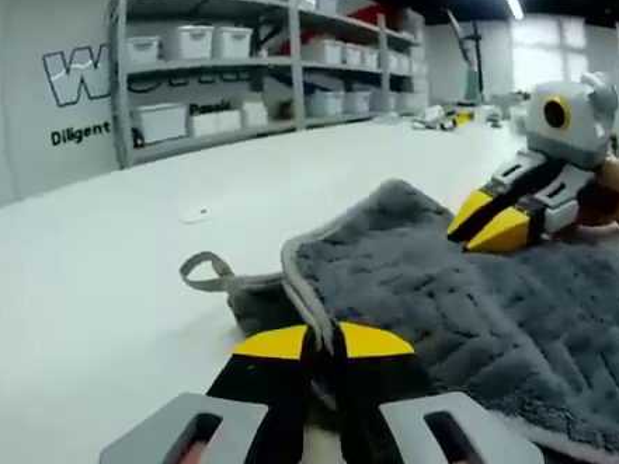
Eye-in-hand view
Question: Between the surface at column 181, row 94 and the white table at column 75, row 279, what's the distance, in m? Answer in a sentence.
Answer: Measured in 3D, the distance from the surface at column 181, row 94 to the white table at column 75, row 279 is 2.557 meters.

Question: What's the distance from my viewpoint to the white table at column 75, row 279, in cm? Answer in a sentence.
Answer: The distance from the camera to the white table at column 75, row 279 is 21.6 centimeters.

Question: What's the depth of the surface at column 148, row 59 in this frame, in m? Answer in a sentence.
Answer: From the lens, the surface at column 148, row 59 is about 1.586 meters away.

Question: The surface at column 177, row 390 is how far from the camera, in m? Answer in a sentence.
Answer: Looking through the camera, the surface at column 177, row 390 is about 0.126 meters away.

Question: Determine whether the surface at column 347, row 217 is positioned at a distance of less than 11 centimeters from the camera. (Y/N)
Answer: N

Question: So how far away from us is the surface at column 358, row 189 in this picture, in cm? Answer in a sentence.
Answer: In this image, the depth of the surface at column 358, row 189 is roughly 40.0 centimeters.

